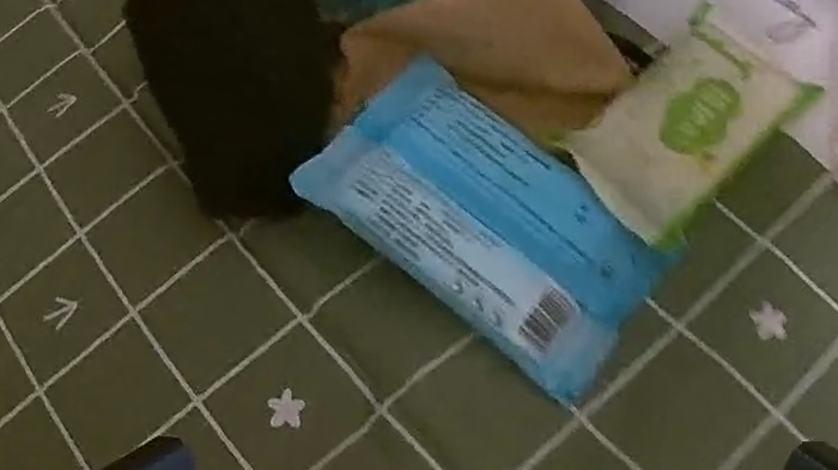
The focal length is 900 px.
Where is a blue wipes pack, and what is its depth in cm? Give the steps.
Pixel: (429, 175)
Endpoints: (356, 119), (618, 328)
Size in pixels = √((618 − 356)² + (328 − 119)²) = 335 px
Real size ≈ 11.7 cm
Distance = focal length × real size / size in pixels = 900 × 11.7 / 335 = 31.4 cm
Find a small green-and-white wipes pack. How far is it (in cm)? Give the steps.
Pixel: (668, 142)
Endpoints: (640, 75), (735, 170)
Size in pixels = √((735 − 640)² + (170 − 75)²) = 134 px
Real size ≈ 5.0 cm
Distance = focal length × real size / size in pixels = 900 × 5.0 / 134 = 33.6 cm
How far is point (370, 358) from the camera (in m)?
0.303
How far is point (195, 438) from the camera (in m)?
0.290
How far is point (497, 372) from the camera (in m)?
0.299
